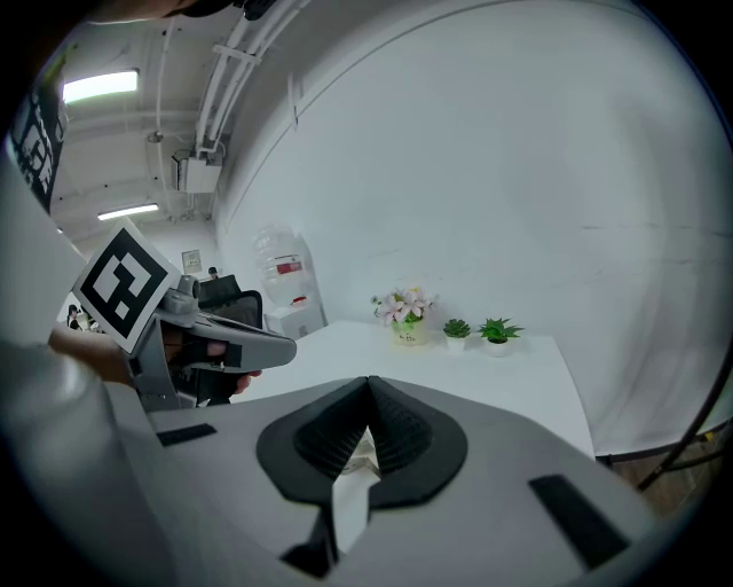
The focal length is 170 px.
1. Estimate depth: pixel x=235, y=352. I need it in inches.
4.4
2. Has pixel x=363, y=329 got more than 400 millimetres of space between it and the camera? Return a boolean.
true
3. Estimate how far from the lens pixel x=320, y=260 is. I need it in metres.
0.988
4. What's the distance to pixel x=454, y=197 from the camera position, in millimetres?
496
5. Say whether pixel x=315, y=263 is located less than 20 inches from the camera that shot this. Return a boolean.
false
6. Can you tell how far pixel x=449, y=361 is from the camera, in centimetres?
41.0
